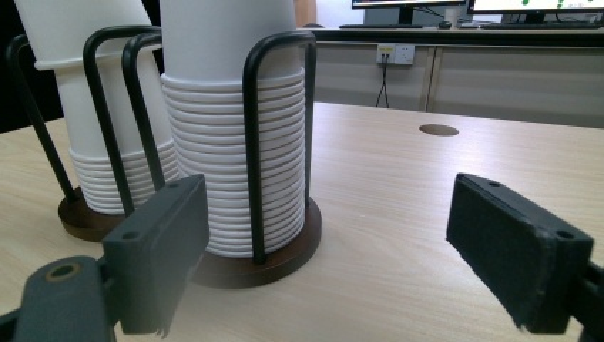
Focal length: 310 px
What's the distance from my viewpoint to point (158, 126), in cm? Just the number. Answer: 21.6
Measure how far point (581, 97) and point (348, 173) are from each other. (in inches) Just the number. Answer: 61.8
